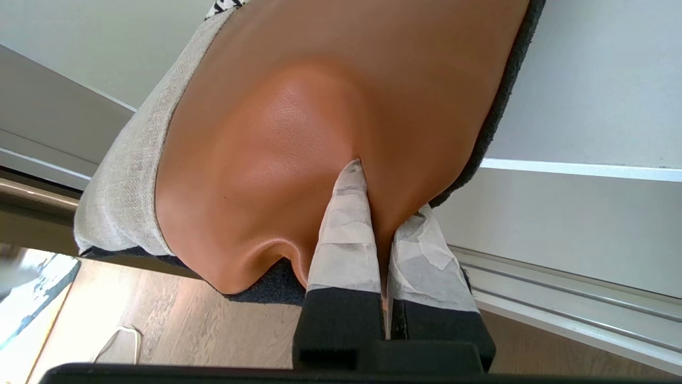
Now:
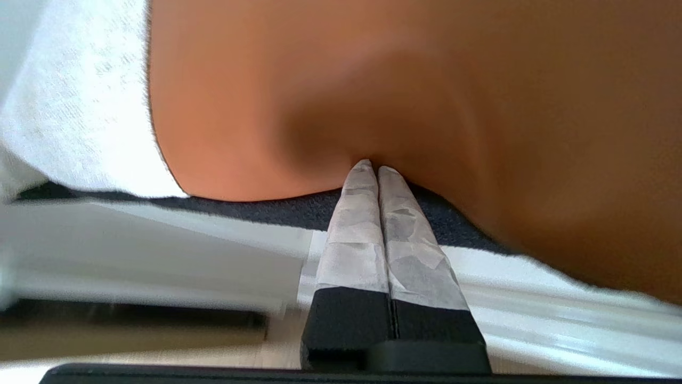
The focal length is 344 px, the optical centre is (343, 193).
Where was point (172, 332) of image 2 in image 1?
hidden
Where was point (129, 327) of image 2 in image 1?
hidden
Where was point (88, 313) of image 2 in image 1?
hidden
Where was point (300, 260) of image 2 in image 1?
hidden
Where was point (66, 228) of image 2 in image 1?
hidden
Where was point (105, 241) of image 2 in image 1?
hidden
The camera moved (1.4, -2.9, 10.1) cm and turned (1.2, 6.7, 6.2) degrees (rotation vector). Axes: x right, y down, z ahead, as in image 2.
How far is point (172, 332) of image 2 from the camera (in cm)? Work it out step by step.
In image 1: hidden, so can't triangulate
Depth by eye ~ 64.7 cm
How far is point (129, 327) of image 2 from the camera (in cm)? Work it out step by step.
In image 1: hidden, so can't triangulate
Depth by eye ~ 58.3 cm
